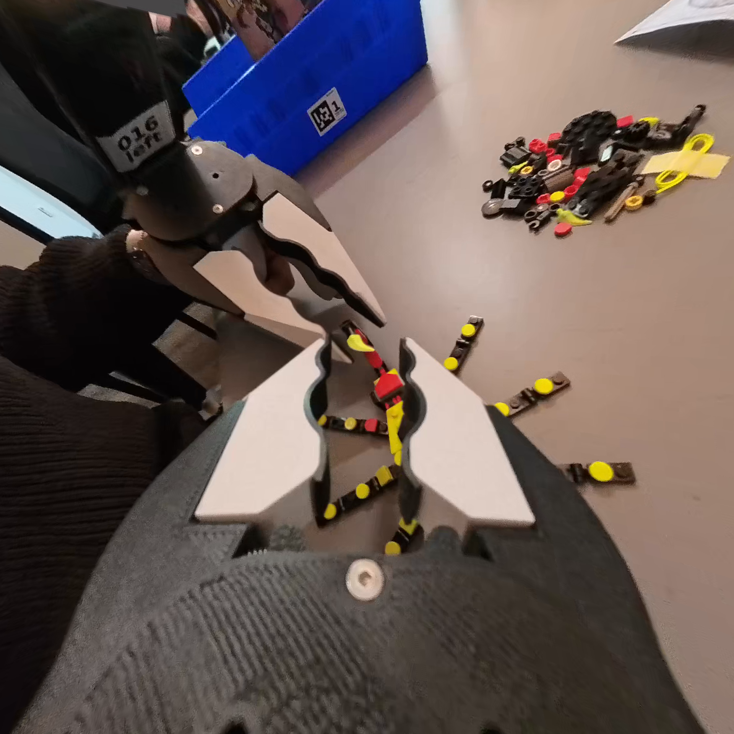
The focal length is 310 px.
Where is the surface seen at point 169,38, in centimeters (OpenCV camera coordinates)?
(-57.5, -95.4, 89.5)

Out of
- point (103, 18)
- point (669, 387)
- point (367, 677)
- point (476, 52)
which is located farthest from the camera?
point (476, 52)

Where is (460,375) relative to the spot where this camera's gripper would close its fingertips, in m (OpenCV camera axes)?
(0.057, 0.019, 0.034)

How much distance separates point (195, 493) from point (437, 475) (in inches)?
2.12

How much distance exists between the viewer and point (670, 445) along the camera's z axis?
0.132 m

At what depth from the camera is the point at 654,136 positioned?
0.617 feet

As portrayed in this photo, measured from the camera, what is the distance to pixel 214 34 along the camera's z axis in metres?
0.904

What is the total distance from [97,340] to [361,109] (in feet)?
1.273

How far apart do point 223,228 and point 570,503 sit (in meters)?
0.207

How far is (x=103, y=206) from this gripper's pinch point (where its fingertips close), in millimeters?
1155

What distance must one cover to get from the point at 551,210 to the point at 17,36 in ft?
0.835

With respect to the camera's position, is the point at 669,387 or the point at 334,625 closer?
the point at 334,625

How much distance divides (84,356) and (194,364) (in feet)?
4.731

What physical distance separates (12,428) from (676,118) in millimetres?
456

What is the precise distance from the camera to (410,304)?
0.743 feet

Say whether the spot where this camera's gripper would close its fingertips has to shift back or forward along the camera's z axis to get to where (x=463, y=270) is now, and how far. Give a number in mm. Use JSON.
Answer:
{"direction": "forward", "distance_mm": 66}

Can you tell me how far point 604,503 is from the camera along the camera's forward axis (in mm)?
133

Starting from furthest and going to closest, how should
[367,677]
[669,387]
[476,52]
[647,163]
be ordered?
[476,52], [647,163], [669,387], [367,677]

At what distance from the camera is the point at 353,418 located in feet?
0.649

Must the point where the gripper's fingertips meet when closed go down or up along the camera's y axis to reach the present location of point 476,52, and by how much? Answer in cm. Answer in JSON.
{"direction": "up", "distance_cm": 32.0}

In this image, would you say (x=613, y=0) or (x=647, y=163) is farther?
(x=613, y=0)

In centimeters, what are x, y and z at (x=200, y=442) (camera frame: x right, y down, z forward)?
(-4.3, 1.9, 8.0)

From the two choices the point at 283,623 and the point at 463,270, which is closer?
the point at 283,623

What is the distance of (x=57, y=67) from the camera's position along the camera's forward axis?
10.8 centimetres

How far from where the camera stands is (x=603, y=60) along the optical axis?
241mm

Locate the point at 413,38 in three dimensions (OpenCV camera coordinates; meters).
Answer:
(0.050, -0.360, 0.337)

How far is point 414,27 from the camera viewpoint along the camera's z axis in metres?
0.330
